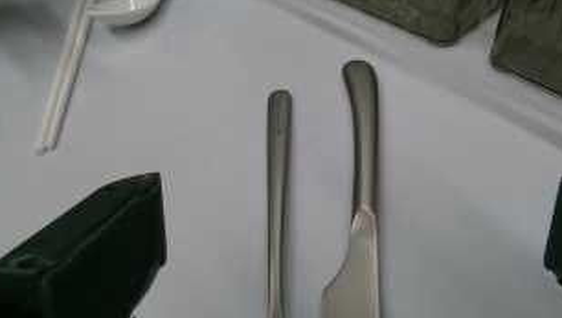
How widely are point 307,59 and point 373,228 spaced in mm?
125

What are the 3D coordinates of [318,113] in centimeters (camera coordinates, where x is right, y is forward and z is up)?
(2.1, 21.6, 2.5)

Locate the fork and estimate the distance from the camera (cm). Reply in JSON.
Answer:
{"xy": [278, 212], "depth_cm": 17.8}

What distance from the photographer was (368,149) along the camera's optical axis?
0.625 ft

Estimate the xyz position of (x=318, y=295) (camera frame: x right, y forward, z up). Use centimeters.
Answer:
(1.5, 15.3, -5.2)

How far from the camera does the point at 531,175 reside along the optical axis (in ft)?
0.548

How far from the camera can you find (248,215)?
0.598 feet

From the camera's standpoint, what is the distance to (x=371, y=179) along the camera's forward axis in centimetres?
18.0

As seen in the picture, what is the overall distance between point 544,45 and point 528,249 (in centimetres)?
10.6

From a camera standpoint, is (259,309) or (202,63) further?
(202,63)

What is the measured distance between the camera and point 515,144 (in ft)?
0.587

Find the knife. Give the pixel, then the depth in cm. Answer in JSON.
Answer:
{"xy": [360, 239], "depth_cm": 16.3}

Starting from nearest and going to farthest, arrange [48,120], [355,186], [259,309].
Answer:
[259,309]
[355,186]
[48,120]

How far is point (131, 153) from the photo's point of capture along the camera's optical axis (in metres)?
0.223

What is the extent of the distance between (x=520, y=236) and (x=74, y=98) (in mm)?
264

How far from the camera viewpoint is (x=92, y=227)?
0.065 meters

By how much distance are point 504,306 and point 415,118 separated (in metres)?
0.098

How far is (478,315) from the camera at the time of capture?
13.6 cm

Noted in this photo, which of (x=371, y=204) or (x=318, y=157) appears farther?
(x=318, y=157)
